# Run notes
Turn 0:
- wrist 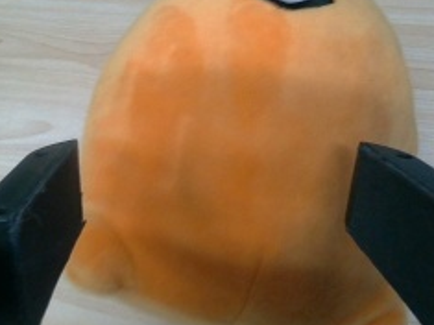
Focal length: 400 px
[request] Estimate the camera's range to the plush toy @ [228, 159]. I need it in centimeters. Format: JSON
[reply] {"answer_cm": 11.2}
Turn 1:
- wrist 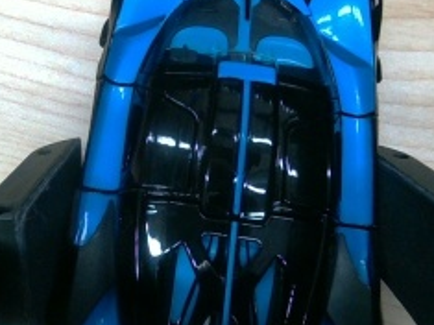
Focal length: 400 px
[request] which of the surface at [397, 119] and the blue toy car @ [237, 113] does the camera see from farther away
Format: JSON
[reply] {"answer": "surface at [397, 119]"}
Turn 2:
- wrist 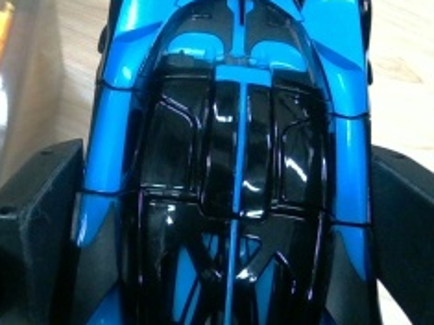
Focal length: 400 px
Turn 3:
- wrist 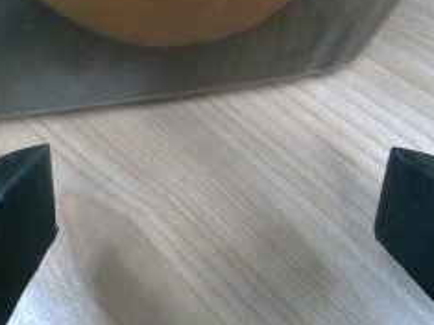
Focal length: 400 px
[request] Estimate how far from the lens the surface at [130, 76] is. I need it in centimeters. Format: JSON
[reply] {"answer_cm": 12.5}
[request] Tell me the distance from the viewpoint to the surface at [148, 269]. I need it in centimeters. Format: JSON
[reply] {"answer_cm": 11.5}
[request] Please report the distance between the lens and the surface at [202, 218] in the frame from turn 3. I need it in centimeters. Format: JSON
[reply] {"answer_cm": 12.3}
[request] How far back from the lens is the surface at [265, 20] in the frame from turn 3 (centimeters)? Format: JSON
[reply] {"answer_cm": 11.4}
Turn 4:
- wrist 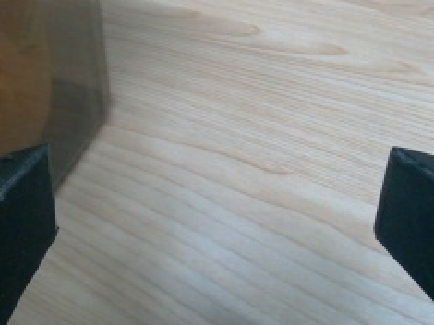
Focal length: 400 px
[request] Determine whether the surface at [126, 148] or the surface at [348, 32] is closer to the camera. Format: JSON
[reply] {"answer": "surface at [126, 148]"}
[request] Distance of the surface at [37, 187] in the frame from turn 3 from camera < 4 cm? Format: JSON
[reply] {"answer": false}
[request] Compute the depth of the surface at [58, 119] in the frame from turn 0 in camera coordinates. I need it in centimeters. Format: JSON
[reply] {"answer_cm": 24.0}
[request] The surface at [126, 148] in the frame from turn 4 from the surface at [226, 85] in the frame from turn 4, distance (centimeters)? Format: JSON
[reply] {"answer_cm": 6.3}
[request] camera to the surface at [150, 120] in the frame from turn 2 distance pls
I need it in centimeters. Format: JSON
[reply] {"answer_cm": 8.1}
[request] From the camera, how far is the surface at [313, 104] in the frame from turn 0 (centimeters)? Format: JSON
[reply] {"answer_cm": 11.6}
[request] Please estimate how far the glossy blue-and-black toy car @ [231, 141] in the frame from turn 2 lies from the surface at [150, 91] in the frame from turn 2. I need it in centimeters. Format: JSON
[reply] {"answer_cm": 2.0}
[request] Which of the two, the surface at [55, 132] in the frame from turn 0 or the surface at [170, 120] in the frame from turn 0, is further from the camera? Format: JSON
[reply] {"answer": "surface at [55, 132] in the frame from turn 0"}
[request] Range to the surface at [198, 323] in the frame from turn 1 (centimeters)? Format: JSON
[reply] {"answer_cm": 7.3}
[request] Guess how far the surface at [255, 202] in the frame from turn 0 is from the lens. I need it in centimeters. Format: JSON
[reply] {"answer_cm": 11.0}
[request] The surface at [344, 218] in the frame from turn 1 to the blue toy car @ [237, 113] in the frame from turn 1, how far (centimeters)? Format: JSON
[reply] {"answer_cm": 2.8}
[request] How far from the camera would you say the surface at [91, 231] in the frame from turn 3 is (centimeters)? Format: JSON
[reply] {"answer_cm": 11.9}
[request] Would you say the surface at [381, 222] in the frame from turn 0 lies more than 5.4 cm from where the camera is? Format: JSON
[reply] {"answer": true}
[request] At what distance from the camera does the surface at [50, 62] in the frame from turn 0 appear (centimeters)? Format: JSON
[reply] {"answer_cm": 26.1}
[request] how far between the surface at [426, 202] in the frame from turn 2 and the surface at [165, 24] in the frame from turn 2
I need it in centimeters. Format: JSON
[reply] {"answer_cm": 6.2}
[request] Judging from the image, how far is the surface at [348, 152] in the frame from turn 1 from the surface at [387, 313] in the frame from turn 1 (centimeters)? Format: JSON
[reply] {"answer_cm": 4.4}
